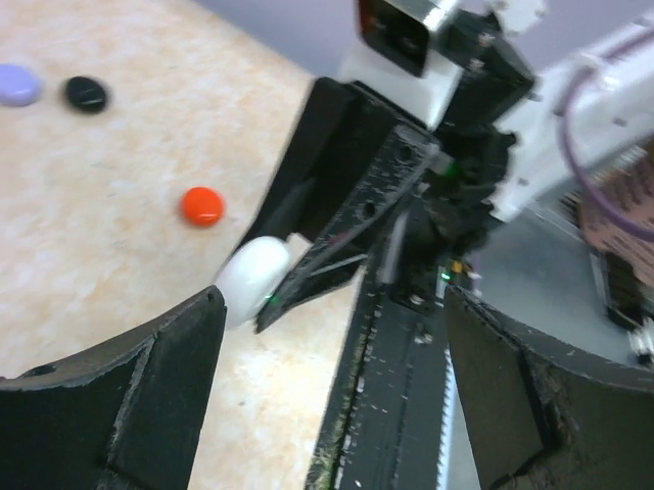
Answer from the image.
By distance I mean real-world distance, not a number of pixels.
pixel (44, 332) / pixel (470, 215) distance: 0.436 m
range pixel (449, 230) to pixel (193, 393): 0.416 m
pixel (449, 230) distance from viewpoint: 0.485 m
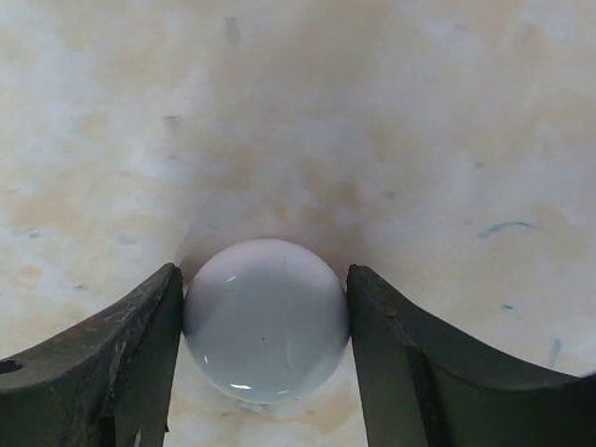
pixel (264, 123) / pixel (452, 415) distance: 0.099 m
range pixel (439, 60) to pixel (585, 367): 0.118 m
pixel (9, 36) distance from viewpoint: 0.129 m
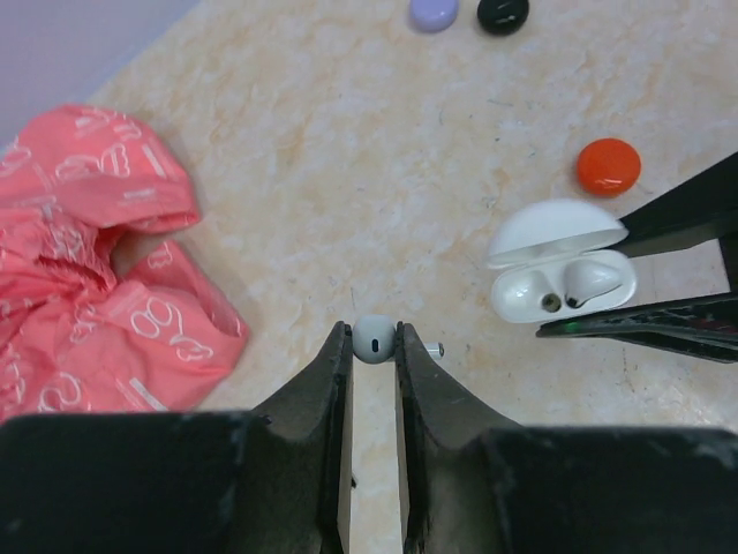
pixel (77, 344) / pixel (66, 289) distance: 0.072 m
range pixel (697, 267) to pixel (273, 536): 0.396 m
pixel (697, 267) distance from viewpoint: 0.344 m
